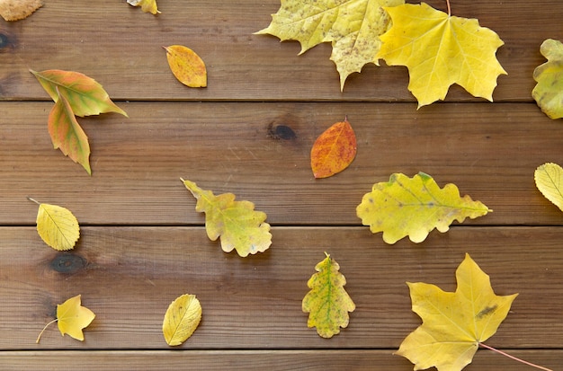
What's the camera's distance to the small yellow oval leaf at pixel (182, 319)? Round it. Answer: 33 inches
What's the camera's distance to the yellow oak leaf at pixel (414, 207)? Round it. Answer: 32 inches
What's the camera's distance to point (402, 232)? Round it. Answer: 33 inches
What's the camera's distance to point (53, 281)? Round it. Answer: 33 inches
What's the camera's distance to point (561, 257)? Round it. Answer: 33 inches
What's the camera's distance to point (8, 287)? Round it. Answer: 33 inches
